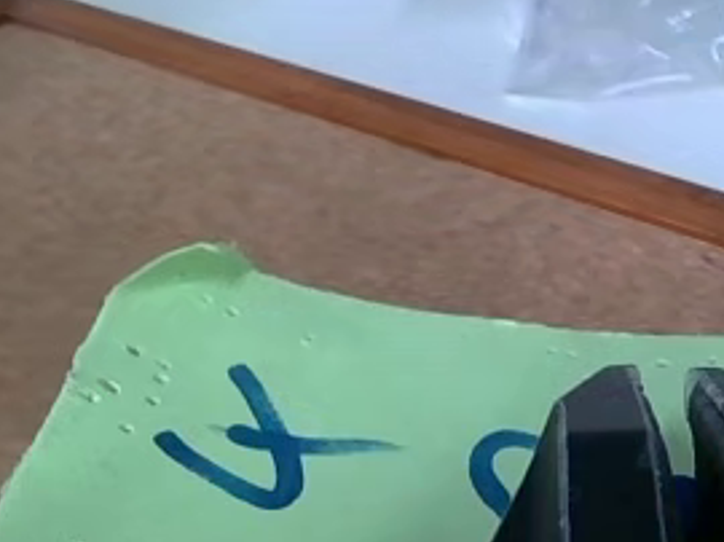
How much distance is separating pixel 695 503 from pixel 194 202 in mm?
214

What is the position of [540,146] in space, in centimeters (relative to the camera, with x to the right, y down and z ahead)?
(4.7, -3.2, 27.6)

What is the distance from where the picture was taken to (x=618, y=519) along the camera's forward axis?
2.66 inches

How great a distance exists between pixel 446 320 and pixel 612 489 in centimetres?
15.7

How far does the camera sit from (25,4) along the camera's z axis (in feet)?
1.27

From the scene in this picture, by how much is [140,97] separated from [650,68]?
0.495ft

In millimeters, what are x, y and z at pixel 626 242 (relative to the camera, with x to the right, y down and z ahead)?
(62, -7, 245)

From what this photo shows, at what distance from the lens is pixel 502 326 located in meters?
0.22

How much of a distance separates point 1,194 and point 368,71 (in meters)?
0.12

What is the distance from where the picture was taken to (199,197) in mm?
279

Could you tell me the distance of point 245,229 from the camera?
0.27 m

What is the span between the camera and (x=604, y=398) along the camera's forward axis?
8.5cm

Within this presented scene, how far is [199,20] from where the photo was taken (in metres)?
0.39

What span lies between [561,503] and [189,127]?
10.01 inches

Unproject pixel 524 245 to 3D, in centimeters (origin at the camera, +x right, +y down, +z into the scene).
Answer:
(3.8, -0.6, 24.8)

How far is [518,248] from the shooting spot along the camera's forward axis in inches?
9.73

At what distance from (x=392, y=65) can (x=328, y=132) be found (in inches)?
2.22

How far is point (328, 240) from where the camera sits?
10.18 inches
